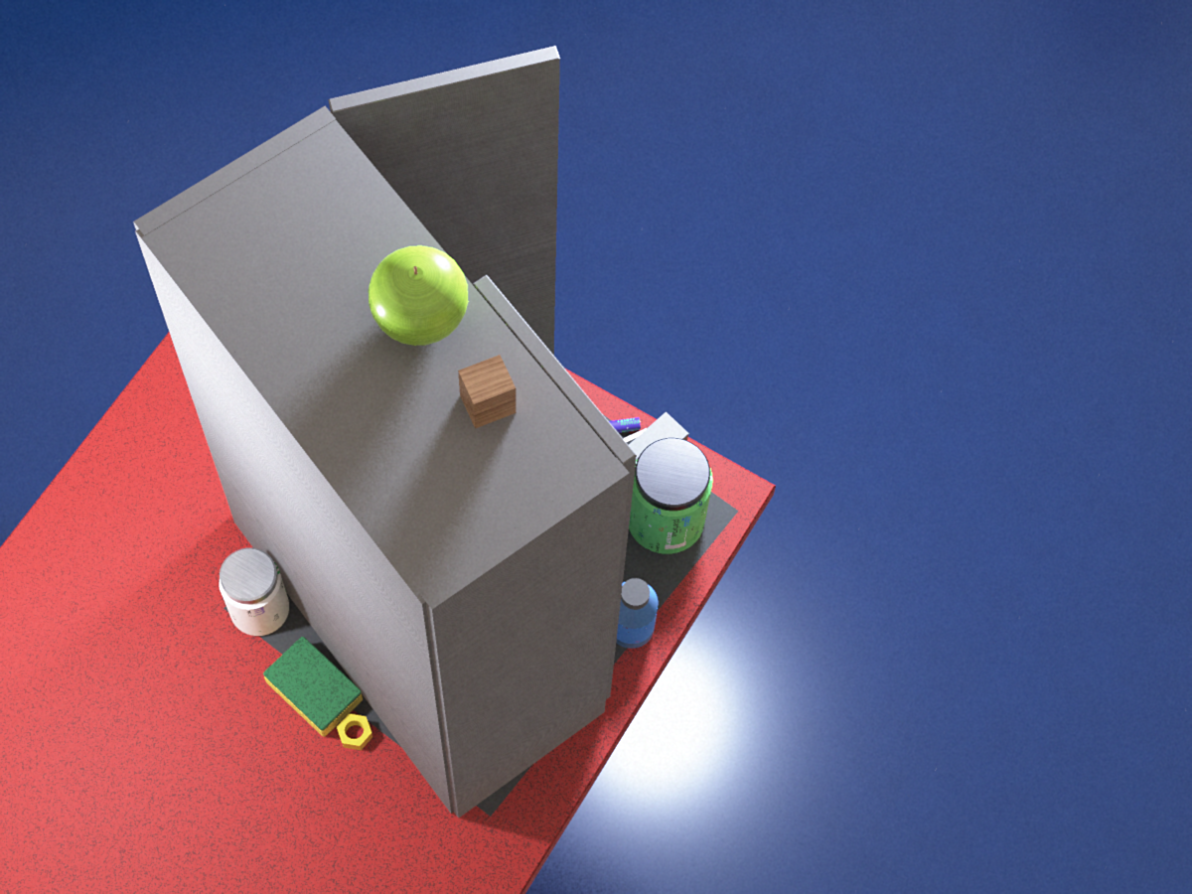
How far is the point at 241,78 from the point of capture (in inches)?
138.36

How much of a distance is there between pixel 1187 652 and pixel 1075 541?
0.231 m

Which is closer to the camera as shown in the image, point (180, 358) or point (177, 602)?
point (180, 358)

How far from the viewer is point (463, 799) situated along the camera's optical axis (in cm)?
215.9

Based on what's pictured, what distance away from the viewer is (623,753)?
10.045ft

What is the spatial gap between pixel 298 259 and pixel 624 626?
0.653 m

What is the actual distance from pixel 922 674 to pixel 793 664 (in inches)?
7.50

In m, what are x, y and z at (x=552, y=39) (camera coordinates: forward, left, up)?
(3.563, 0.072, 0.684)

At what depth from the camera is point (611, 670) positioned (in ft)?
7.143

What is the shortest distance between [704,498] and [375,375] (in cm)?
61.7

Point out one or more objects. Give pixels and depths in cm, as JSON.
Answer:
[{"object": "bottle", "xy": [636, 614], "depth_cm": 221.4}]

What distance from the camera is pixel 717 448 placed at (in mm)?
3263

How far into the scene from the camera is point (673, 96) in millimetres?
3523

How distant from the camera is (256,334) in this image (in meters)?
1.719

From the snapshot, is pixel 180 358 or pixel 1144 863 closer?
pixel 180 358

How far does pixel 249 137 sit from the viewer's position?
3469mm

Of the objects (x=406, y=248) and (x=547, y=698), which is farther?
(x=547, y=698)

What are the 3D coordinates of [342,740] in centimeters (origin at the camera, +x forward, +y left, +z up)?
(222.3, 26.6, -30.7)
